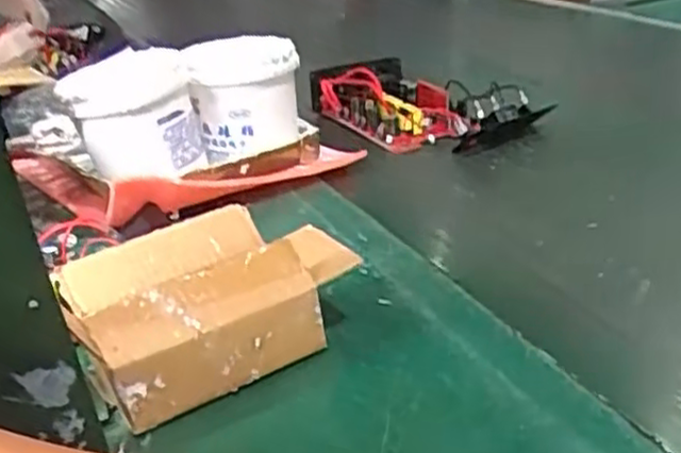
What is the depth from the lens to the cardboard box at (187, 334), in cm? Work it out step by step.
Edge pixels: (95, 379), (361, 257)
Actual size parallel to the image plane: about 20.9 cm
Size in pixels = sqrt((361 - 95)^2 + (379 - 257)^2) = 293 px
Focal length: about 770 px
Distance = focal length * actual size / size in pixels = 770 * 20.9 / 293 = 54.9 cm
